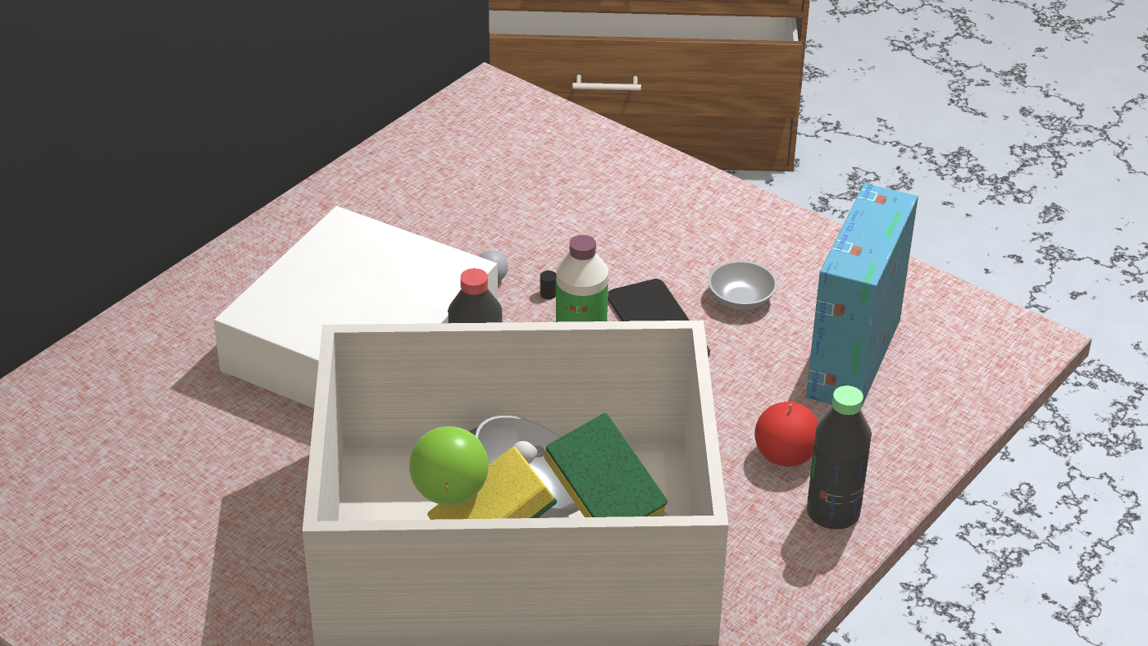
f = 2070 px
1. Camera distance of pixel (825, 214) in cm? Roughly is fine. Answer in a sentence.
The distance from the camera to pixel (825, 214) comes out to 376 cm.
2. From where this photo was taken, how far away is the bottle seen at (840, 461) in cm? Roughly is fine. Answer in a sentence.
From the viewpoint of this photo, the bottle seen at (840, 461) is 212 cm away.
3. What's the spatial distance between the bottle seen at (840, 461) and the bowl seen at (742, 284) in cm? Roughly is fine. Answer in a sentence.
The estimated distance from the bowl seen at (742, 284) to the bottle seen at (840, 461) is 42 cm.
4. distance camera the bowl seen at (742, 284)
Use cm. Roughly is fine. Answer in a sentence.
The camera sees the bowl seen at (742, 284) at a depth of 249 cm.
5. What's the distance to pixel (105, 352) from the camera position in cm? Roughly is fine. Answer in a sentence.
The distance from the camera to pixel (105, 352) comes out to 239 cm.
